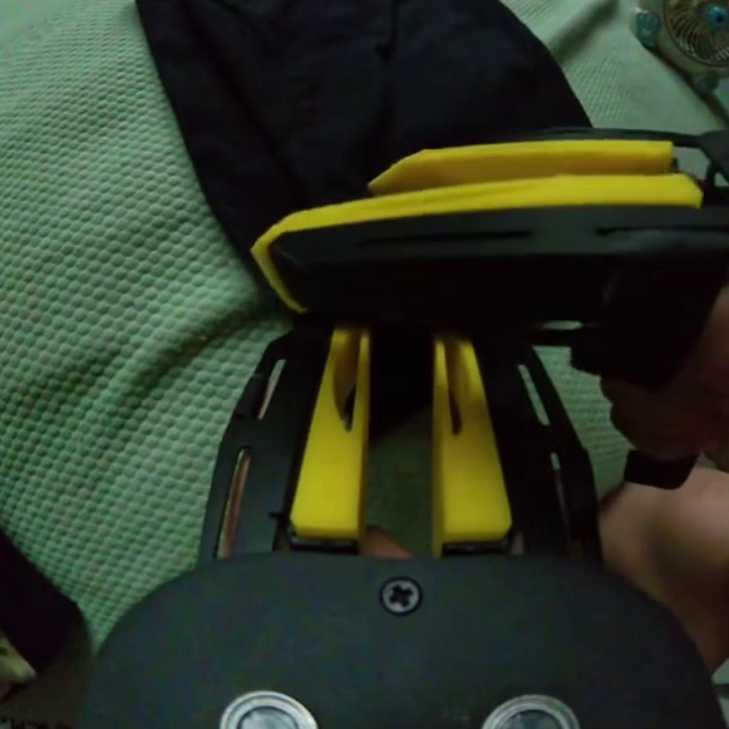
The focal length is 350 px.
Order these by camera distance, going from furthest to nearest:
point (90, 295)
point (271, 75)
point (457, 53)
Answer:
point (457, 53)
point (271, 75)
point (90, 295)

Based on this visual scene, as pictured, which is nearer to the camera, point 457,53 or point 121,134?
point 121,134

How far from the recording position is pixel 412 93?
227mm

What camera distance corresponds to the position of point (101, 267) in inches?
7.08

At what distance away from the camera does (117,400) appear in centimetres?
18.7

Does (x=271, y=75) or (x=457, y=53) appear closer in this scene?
(x=271, y=75)

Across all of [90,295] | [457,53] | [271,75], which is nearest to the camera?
[90,295]

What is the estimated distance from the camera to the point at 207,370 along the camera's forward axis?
202 millimetres

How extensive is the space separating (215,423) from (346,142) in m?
0.20

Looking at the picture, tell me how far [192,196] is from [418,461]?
8.78 inches

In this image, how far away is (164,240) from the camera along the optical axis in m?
0.19

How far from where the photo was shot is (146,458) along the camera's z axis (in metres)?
0.19

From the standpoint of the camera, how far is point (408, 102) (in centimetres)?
22.5

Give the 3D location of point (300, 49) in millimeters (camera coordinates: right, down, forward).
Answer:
(-60, -249, 211)

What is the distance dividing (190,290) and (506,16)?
1.325 feet

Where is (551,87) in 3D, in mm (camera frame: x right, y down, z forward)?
(177, -269, 243)

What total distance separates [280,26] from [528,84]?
0.23 m

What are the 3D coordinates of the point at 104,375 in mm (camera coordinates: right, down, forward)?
(-158, 10, 184)

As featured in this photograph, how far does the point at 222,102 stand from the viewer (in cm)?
19.4

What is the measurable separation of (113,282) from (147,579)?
0.19 metres

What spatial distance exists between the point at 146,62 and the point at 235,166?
0.464 feet

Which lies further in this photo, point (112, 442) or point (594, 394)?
point (594, 394)

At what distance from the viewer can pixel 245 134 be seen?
0.20 m
